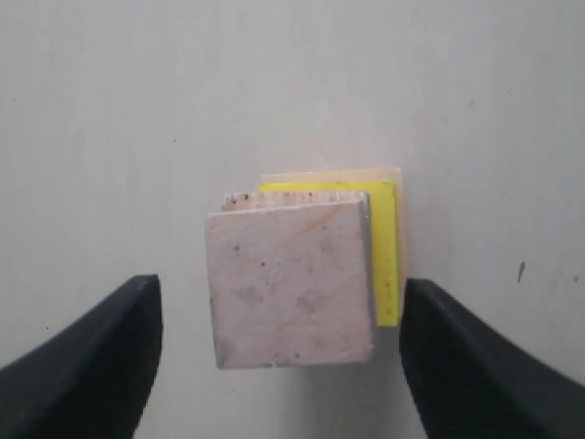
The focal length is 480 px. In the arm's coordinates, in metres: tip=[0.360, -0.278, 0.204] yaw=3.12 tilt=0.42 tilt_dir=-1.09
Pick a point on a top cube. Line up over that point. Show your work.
Top cube: at (292, 284)
Spot straight below the gripper: (288, 312)
Offset right in the picture ≈ 0.001 m
Offset up in the picture ≈ 0.007 m
Picture right, in the arm's axes = (cos(yaw), sin(yaw)) = (cos(3.12), sin(3.12)) = (-1.000, 0.022)
Picture up, in the arm's axes = (-sin(yaw), cos(yaw)) = (-0.022, -1.000)
Move = offset right × picture right + offset up × picture up = 0.001 × (-1.000, 0.022) + 0.007 × (-0.022, -1.000) = (-0.001, -0.007) m
New position = tip + move = (0.360, -0.278) + (-0.001, -0.007) = (0.359, -0.285) m
Distance to move = √((-0.001)² + (-0.007)²) = 0.007 m
Lined up to begin with (within 0.02 m)? 0.007 < 0.02, so yes
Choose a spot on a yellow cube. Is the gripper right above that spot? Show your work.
Yellow cube: at (387, 255)
Spot straight below the gripper: (288, 312)
Offset right in the picture ≈ 0.024 m
Offset up in the picture ≈ 0.004 m
Picture right, in the arm's axes = (cos(yaw), sin(yaw)) = (cos(3.12), sin(3.12)) = (-1.000, 0.022)
Picture up, in the arm's axes = (-sin(yaw), cos(yaw)) = (-0.022, -1.000)
Move = offset right × picture right + offset up × picture up = 0.024 × (-1.000, 0.022) + 0.004 × (-0.022, -1.000) = (-0.024, -0.003) m
New position = tip + move = (0.360, -0.278) + (-0.024, -0.003) = (0.336, -0.281) m
Distance to move = √((-0.024)² + (-0.003)²) = 0.024 m
Lined up (within 0.02 m)? 0.024 ≥ 0.02, so no
